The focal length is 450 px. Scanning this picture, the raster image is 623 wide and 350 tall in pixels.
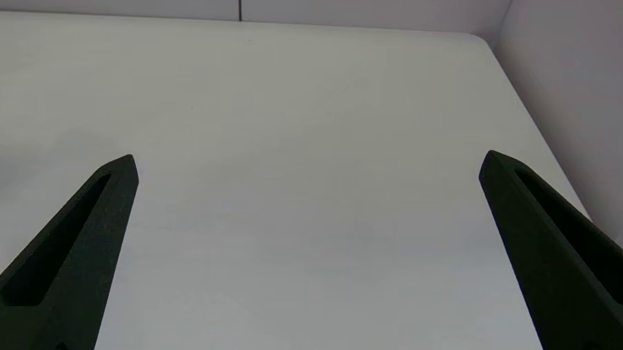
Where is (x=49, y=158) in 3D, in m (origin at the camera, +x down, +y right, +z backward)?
(-0.018, -0.274, -0.439)

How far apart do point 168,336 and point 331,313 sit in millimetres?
122

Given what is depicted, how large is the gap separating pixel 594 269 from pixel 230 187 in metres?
0.36

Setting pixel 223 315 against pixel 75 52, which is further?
pixel 75 52

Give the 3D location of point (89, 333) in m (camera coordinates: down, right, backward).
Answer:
(0.032, -0.044, -0.084)

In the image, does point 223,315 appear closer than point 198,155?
Yes

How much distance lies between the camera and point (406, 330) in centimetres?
33.6

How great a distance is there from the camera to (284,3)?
0.69 meters

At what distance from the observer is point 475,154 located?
50.3 centimetres

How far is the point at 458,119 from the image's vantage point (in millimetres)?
554

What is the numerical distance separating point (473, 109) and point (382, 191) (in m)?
0.20

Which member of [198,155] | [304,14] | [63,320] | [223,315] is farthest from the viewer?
[304,14]

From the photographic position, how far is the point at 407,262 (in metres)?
0.38

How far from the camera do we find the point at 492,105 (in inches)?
22.97

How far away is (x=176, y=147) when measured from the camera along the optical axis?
47.0cm

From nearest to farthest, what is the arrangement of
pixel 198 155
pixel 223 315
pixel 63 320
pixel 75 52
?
pixel 63 320 → pixel 223 315 → pixel 198 155 → pixel 75 52

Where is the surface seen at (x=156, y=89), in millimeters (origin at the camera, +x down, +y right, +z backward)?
(-108, -198, -550)

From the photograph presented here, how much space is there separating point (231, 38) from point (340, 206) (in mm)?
374

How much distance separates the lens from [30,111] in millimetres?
496

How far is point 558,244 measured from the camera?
94 millimetres

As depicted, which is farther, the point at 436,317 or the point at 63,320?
the point at 436,317

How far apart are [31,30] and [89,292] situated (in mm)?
726

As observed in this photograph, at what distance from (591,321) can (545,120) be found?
0.58 m
